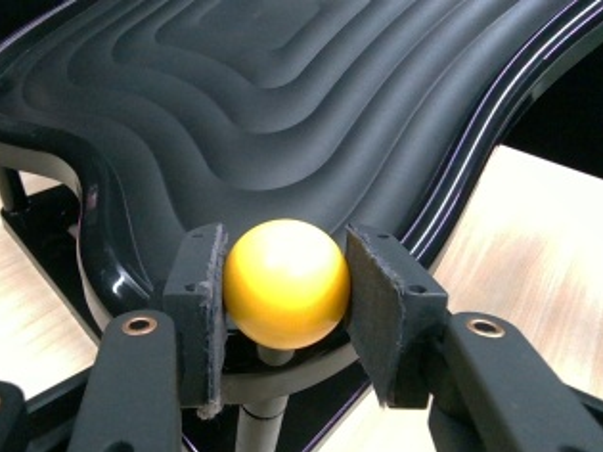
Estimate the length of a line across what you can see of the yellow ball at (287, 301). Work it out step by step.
Real size ~ 3.0 cm
Opposite edges: (287, 219), (287, 349)
Size in pixels = 349 - 219 = 130 px
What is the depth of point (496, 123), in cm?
16.2
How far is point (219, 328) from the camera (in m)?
0.083
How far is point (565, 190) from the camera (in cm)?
40.7
